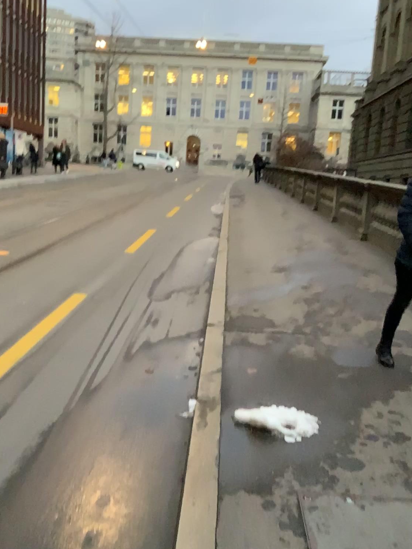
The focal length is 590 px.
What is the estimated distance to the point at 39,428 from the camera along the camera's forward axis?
127 inches

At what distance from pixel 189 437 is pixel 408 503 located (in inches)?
45.5

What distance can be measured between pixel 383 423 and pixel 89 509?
172 centimetres

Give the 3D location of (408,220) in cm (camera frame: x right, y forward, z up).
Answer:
(128, 378, 34)

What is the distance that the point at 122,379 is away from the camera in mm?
4089

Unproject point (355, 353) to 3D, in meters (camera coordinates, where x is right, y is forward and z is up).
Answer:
(1.13, 4.52, -0.60)

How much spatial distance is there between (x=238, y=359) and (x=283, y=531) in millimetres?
2071

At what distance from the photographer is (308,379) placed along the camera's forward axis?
399cm

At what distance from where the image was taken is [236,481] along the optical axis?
2.70 metres

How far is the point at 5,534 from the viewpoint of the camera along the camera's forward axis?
7.67ft

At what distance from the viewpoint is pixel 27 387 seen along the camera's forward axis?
150 inches

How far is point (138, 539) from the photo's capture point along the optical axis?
2.36m

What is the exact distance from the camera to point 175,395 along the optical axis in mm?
3853

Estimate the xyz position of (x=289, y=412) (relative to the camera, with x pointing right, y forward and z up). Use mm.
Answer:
(483, 3451, -803)

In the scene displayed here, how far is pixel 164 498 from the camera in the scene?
266 centimetres
